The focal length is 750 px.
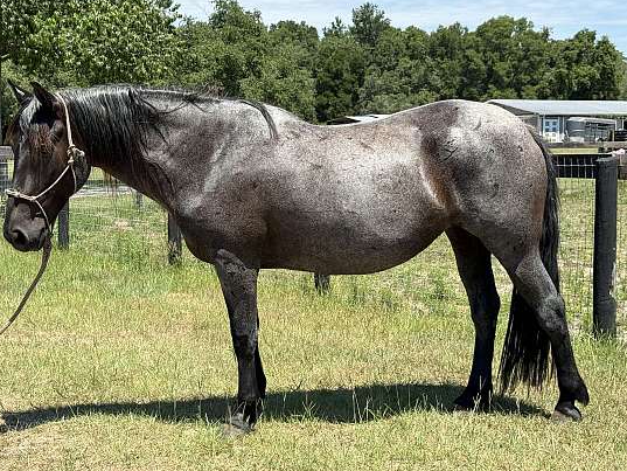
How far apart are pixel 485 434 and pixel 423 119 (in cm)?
183

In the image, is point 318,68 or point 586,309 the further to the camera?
point 318,68

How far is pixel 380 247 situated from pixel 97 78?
1689 centimetres

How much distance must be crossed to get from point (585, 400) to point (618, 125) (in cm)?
6873

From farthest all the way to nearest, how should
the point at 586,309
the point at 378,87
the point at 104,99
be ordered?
the point at 378,87 > the point at 586,309 > the point at 104,99

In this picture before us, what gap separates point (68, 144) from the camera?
4200 millimetres

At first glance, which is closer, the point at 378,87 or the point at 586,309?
the point at 586,309

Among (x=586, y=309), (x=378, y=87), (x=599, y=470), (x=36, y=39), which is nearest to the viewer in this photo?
(x=599, y=470)

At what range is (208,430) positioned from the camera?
4234 mm

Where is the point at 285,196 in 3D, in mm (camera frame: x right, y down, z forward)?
(-159, -218, 4231)

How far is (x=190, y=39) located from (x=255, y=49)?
16.6ft

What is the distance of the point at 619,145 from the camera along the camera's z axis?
3259 centimetres

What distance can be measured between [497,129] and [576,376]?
1.52 metres

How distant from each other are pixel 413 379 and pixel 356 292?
260 centimetres

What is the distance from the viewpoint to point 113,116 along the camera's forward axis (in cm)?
430

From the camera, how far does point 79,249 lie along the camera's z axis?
10997 millimetres

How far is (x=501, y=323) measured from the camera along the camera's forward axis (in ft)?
21.8

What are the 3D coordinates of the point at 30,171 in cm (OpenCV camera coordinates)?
(-158, -36, 416)

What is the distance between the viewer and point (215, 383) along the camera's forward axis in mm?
5183

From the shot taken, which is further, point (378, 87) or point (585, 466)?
point (378, 87)

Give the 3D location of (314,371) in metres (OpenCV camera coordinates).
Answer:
(0.01, 1.00, 5.49)

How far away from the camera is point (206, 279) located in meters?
8.65

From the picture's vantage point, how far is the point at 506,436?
163 inches
